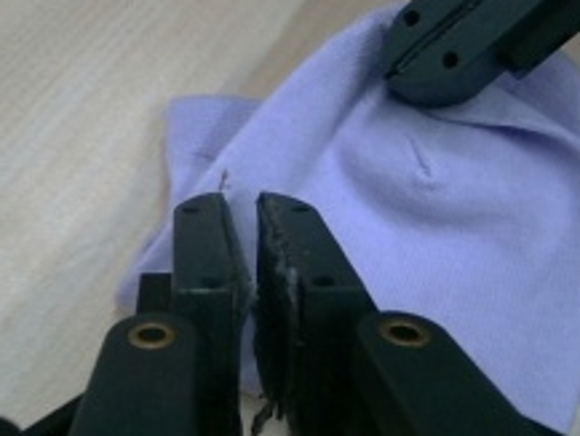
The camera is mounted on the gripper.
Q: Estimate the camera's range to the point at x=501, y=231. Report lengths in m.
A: Its depth is about 0.135 meters.
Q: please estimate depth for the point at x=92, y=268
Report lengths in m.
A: Estimated at 0.116 meters.
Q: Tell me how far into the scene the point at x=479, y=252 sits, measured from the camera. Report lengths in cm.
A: I'd say 13.2 centimeters.
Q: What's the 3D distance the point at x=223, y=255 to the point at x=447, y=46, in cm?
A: I'd say 7.0 centimeters.
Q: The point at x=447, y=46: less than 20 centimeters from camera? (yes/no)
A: Yes.
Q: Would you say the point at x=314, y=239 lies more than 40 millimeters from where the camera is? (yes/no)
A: Yes.
